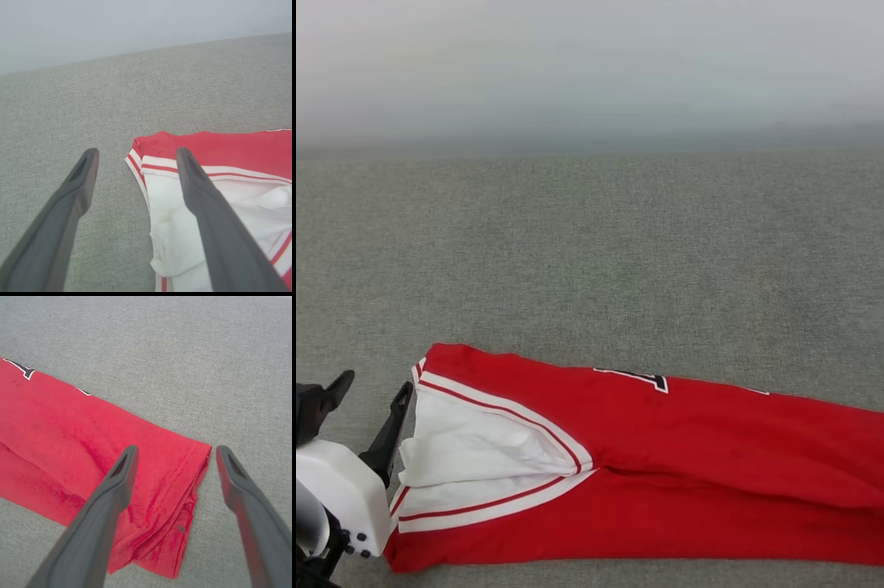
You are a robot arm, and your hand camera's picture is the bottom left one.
(1) Please report the distance between the lens and point [158, 402].
Solution: The depth is 22.4 cm.
(2) Give me the range from the camera to point [284, 384].
Solution: 20.7 cm from the camera.
(3) Estimate the distance from the camera to the hem near [196, 474].
Solution: Close to 17.3 cm.
(4) Looking at this photo, what's the depth of point [122, 545]?
Solution: Approximately 16.1 cm.
(5) Find the distance between point [90, 312] and the camera.
Solution: 32.4 cm, roughly.
(6) How far is point [235, 314] from me, looking through this camera?
Solution: 27.5 cm, roughly.
(7) Tell me the distance from the viewpoint to point [160, 339].
Solution: Approximately 26.8 cm.
(8) What's the range from the camera to point [17, 435]?
Solution: The depth is 22.0 cm.
